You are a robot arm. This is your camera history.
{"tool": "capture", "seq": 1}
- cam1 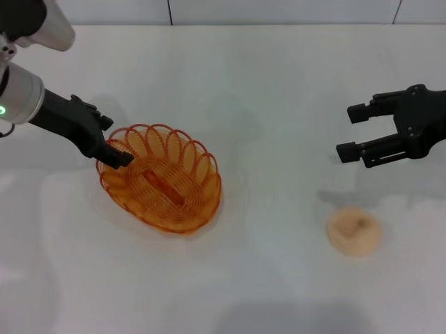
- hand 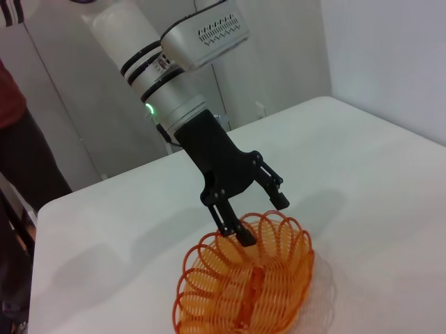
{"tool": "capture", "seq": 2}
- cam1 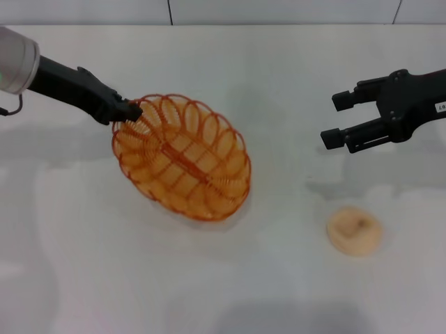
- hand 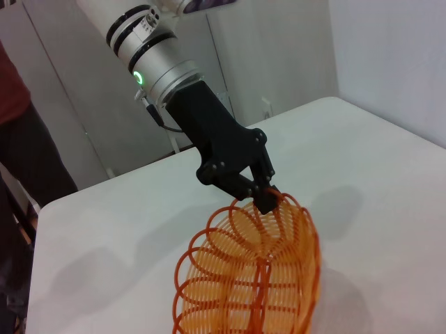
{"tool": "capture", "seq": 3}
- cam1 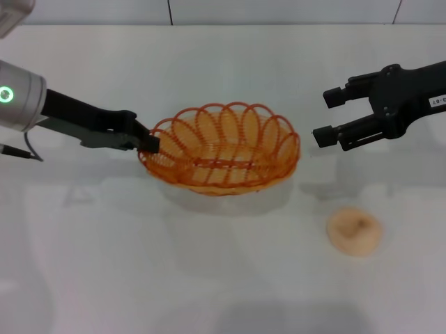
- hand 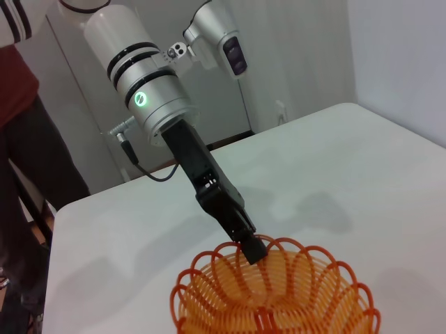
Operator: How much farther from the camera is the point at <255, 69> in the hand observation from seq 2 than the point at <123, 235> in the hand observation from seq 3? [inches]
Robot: 41 inches
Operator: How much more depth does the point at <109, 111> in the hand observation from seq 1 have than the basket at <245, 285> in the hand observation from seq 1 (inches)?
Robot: 60 inches
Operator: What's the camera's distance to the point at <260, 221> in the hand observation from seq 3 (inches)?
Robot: 24 inches
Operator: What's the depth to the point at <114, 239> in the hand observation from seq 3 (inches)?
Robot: 25 inches
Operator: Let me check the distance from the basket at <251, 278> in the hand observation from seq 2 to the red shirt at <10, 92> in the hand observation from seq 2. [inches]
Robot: 38 inches
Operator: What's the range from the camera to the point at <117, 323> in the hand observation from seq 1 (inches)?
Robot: 19 inches
